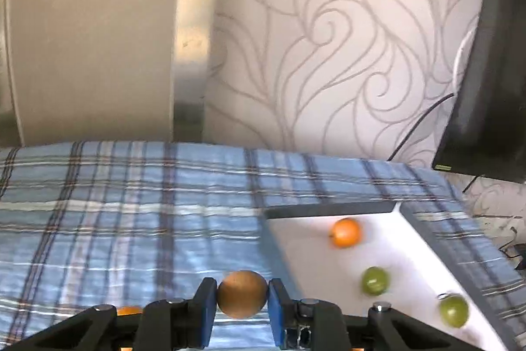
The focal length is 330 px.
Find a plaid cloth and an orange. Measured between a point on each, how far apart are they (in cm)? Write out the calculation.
Plaid cloth: at (77, 226), depth ≈ 31.3 cm
Orange: at (346, 232), depth ≈ 32.0 cm
Offset in the image plane ≈ 28.0 cm
Depth offset = 32.0 - 31.3 = 0.7 cm
Distance = √(offset in the image plane² + depth offset²) = √(28.0² + 0.7²) = 28.0 cm
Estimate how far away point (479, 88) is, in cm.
47.0
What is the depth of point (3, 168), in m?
0.362
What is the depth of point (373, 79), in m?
0.544
